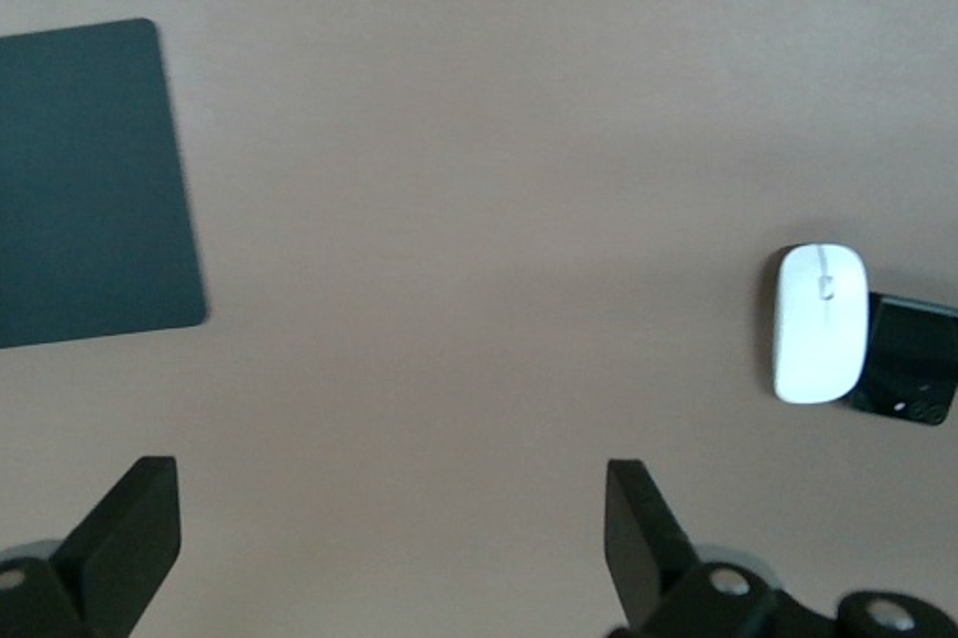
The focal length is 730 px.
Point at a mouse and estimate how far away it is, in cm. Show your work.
Pixel: (820, 336)
Edges: (820, 244), (820, 402)
Size in pixels = 402 - 244 = 158 px
True size ≈ 11.0 cm
Depth = focal length * true size / size in pixels = 730 * 11.0 / 158 = 50.8 cm
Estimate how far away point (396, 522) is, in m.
0.53
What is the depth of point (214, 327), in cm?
50.4
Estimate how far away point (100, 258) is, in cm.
49.4
